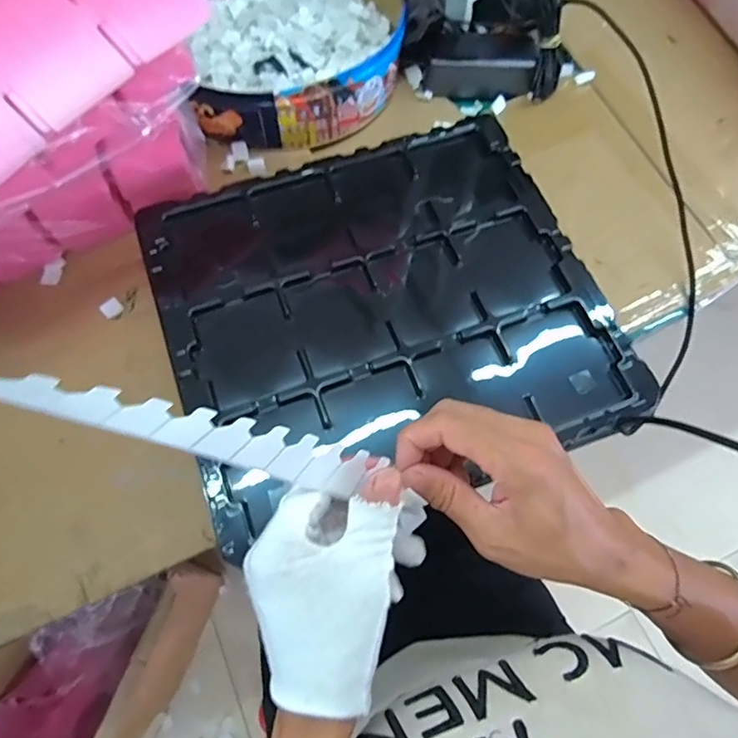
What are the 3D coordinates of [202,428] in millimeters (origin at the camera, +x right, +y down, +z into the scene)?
(-69, 25, 221)

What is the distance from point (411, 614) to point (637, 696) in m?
0.322

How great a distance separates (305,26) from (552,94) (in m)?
0.309

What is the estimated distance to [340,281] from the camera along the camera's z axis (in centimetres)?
48.1

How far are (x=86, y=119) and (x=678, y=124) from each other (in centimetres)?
61.5

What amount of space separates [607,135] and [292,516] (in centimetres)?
58.1

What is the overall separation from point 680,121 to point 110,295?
2.163 ft

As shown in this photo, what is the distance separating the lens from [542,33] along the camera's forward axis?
1.947ft

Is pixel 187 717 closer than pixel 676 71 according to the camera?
No

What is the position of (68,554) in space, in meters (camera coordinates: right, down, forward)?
(-0.257, 0.159, 0.458)

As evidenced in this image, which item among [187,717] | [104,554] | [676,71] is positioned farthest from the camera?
[187,717]

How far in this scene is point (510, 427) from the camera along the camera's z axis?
0.295m

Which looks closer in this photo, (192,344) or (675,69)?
(192,344)

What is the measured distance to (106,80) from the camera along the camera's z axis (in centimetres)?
38.0

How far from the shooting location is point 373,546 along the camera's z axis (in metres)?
0.272

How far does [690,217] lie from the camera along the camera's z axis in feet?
1.879

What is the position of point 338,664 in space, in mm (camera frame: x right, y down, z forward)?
(-15, 141, 256)

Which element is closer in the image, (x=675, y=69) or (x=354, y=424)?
(x=354, y=424)

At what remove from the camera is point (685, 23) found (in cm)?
68.4

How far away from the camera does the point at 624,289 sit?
1.816 feet

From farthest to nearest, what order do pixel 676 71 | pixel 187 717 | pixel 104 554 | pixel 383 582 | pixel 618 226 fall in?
pixel 187 717 → pixel 676 71 → pixel 618 226 → pixel 104 554 → pixel 383 582

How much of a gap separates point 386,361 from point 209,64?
0.437 metres

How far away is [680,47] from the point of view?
0.668m
